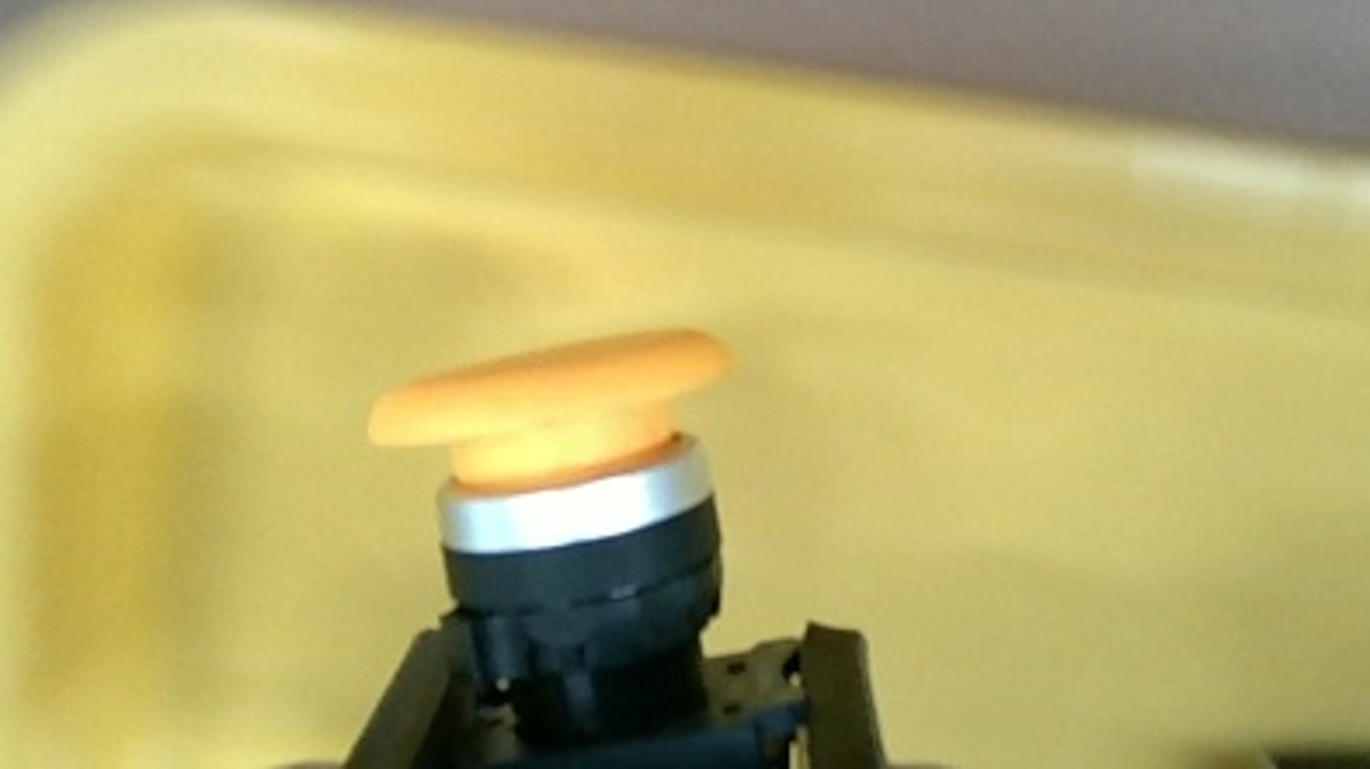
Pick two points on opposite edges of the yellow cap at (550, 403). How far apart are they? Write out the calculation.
Real size ≈ 1.4 cm
Opposite edges: (540, 354), (568, 483)
Size in pixels = √((568 - 540)² + (483 - 354)²) = 132 px
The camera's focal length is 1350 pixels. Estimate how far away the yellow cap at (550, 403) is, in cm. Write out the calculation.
Distance = focal length · real size / size in pixels = 1350 · 1.4 / 132 = 14.3 cm
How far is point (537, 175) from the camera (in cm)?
18.3
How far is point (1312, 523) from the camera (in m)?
0.202
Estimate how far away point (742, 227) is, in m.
0.187
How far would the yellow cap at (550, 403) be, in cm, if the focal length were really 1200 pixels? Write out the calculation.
Distance = focal length · real size / size in pixels = 1200 · 1.4 / 132 = 12.7 cm
